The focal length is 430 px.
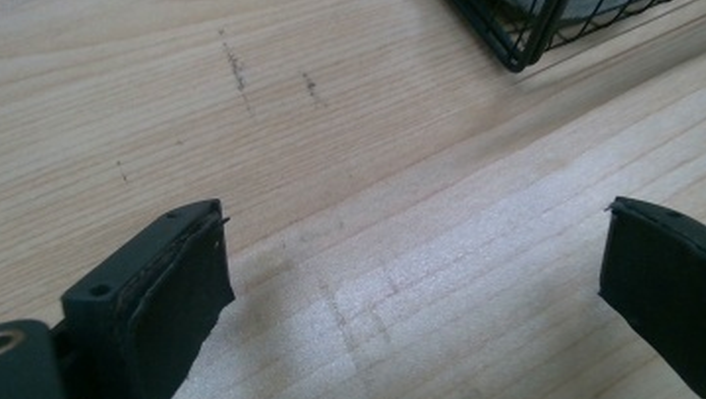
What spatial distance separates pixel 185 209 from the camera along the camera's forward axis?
8.5 centimetres

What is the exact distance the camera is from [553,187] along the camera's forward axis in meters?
0.124

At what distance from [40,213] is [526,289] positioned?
0.463ft

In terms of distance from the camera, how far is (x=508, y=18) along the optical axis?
0.490 feet

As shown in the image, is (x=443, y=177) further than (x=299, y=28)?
No

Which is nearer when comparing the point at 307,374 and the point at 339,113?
the point at 307,374

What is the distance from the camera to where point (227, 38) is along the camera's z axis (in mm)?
154

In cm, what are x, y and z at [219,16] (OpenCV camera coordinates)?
(-4.9, -6.8, 15.8)

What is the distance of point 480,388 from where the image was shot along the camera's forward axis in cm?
10.3

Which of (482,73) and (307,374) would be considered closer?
(307,374)

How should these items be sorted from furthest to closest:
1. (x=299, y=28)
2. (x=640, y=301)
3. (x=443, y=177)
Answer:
(x=299, y=28) → (x=443, y=177) → (x=640, y=301)

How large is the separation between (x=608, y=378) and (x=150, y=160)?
0.464ft

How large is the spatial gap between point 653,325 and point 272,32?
0.142 meters

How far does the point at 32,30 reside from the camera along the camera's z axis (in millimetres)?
160

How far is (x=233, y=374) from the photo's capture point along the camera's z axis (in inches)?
4.25

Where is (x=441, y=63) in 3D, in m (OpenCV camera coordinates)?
(0.030, -0.047, 0.145)

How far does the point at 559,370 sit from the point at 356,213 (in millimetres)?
66

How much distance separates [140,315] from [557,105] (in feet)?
0.428

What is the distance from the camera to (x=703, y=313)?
68 mm

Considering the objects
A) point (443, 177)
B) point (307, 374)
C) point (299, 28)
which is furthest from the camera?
point (299, 28)

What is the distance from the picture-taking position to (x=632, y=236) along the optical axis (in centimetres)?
8.2

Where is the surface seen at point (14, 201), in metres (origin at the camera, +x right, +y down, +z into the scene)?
(-0.102, 0.001, 0.131)

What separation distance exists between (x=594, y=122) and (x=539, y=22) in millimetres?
41
